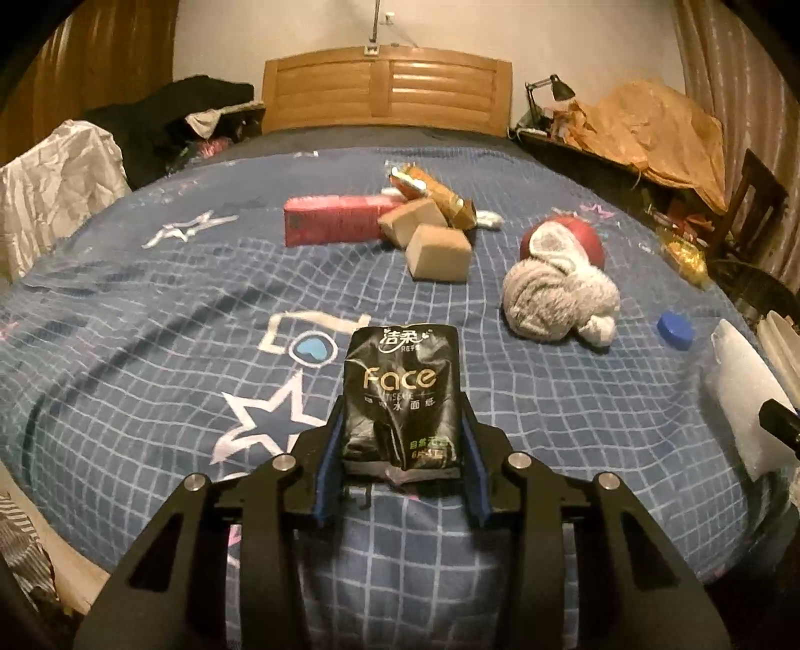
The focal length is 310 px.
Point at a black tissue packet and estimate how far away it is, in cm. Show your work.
Position in the image: (401, 371)
Opposite edges: (345, 403), (459, 403)
Apparent size = 459 − 345 = 114 px
Real size ≈ 4.2 cm
Depth = focal length × real size / apparent size = 310 × 4.2 / 114 = 11.4 cm
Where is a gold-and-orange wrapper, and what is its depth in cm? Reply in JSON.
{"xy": [459, 213], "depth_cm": 27.4}
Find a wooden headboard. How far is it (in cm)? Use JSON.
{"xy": [404, 86], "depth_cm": 136.9}
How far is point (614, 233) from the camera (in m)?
0.375
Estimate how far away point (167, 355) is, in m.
0.152
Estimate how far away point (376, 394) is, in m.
0.112
